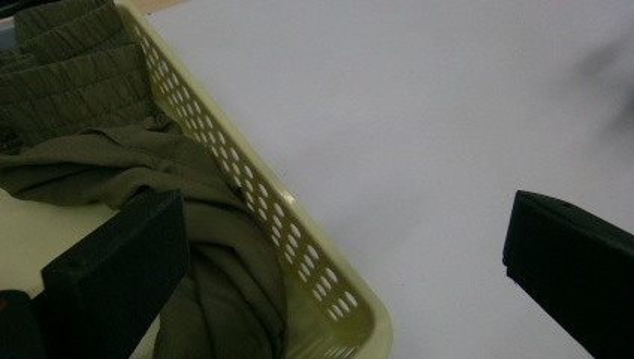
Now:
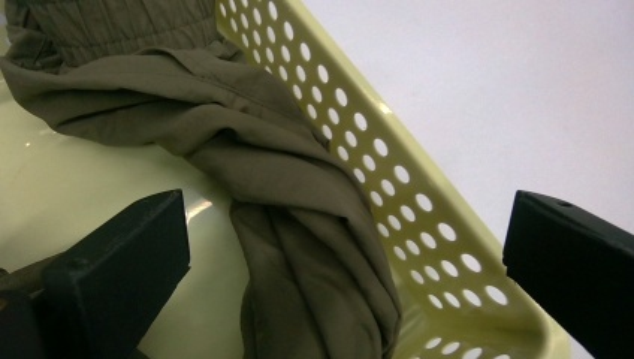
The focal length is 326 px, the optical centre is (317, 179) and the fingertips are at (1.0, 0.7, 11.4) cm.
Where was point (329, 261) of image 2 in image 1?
[227, 284]
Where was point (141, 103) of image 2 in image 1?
[84, 171]
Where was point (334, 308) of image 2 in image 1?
[227, 321]
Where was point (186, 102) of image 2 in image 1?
[116, 167]
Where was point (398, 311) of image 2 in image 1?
[283, 321]
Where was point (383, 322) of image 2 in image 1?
[269, 330]
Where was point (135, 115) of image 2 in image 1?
[80, 180]
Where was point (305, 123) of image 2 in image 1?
[220, 176]
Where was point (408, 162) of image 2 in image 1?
[297, 222]
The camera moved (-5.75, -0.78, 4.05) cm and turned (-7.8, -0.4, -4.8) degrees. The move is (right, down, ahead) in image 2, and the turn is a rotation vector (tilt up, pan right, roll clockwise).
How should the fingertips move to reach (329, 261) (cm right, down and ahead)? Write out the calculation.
Same point in image 1: (227, 284)
Lens distortion: small
With the camera's turn undone = (227, 284) rotated by (7.8, 0.4, 4.8) degrees = (226, 229)
Shift in x = 226 - 329 = -103 px
Pixels from centre = 226 - 317 = -91 px
Depth = (focal length · move right - pixels from centre · move ahead) / shift = (326 · (-5.75) - (-91) · 4.05) / (-103) = (-1874.5 - (-368.55)) / (-103) = -1505.95 / (-103) = 14.6 cm
Right of the camera = (x - centre x) · depth / focal length = (329 - 317) · 14.6 / 326 = 0.5 cm
Down from the camera = (y - centre y) · depth / focal length = (261 - 179) · 14.6 / 326 = 3.7 cm
Offset = (right, down, depth) - fingertips = (0.5, 3.7, 14.6) - (1.0, 0.7, 11.4) = (-0.5, 3.0, 3.2) cm
Between the fingers? no
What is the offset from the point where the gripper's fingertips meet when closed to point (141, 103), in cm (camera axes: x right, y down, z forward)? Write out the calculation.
Same point in image 1: (84, 171)
Lens distortion: small
With the camera's turn undone = (84, 171) rotated by (7.8, 0.4, 4.8) degrees = (87, 107)
Shift in x = 87 - 141 = -54 px
Pixels from centre = 87 - 317 = -230 px
Depth = (focal length · move right - pixels from centre · move ahead) / shift = (326 · (-5.75) - (-230) · 4.05) / (-54) = (-1874.5 - (-931.5)) / (-54) = -943 / (-54) = 17.5 cm
Right of the camera = (x - centre x) · depth / focal length = (141 - 317) · 17.5 / 326 = -9.4 cm
Down from the camera = (y - centre y) · depth / focal length = (103 - 179) · 17.5 / 326 = -4.1 cm
Offset = (right, down, depth) - fingertips = (-9.4, -4.1, 17.5) - (1.0, 0.7, 11.4) = (-10.4, -4.8, 6.1) cm
Between the fingers? no
